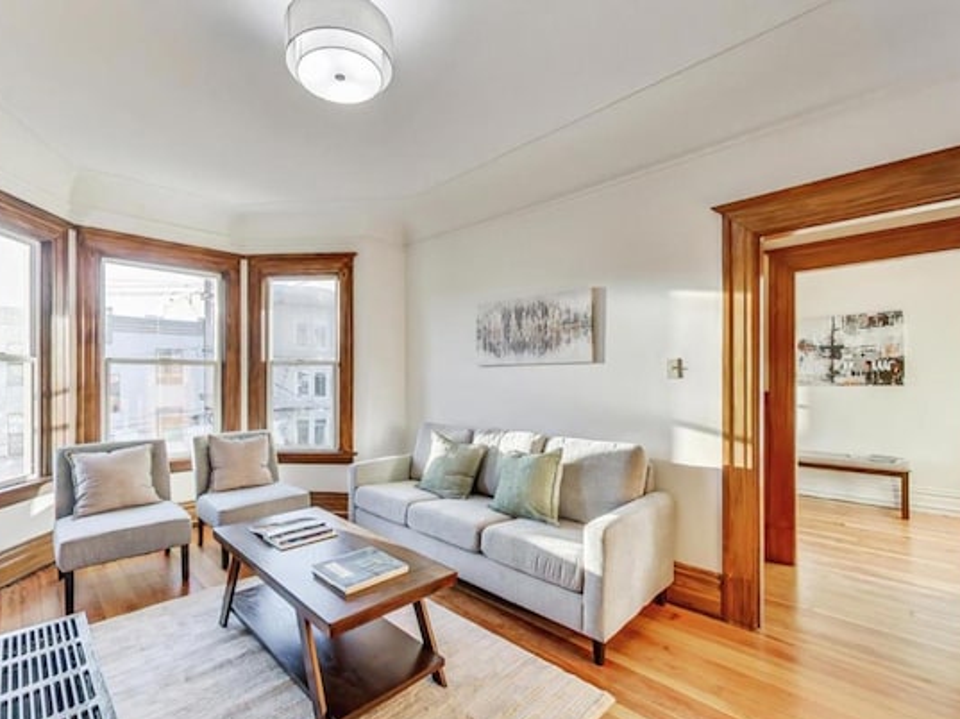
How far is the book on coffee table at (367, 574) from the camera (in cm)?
188.9
